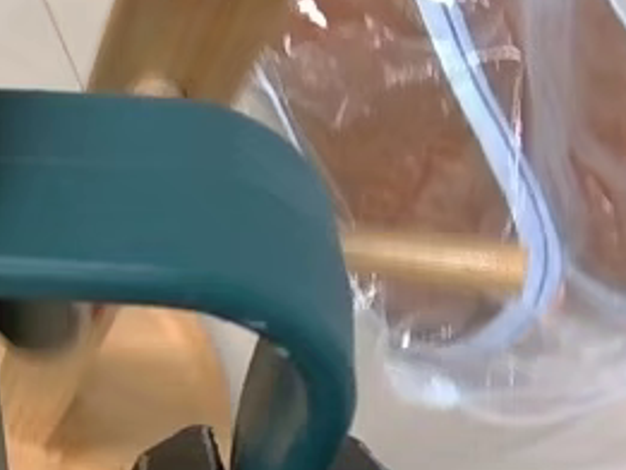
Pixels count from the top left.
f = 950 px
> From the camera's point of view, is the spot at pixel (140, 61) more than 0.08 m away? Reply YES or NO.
YES
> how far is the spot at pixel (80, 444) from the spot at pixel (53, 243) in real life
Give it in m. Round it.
Around 0.20 m, point to point.
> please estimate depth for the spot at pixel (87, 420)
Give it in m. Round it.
About 0.25 m from the camera.
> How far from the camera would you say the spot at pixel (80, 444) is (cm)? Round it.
25 cm.
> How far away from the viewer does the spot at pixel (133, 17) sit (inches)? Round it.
Looks like 5 in.
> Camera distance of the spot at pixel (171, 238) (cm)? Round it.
6 cm from the camera.
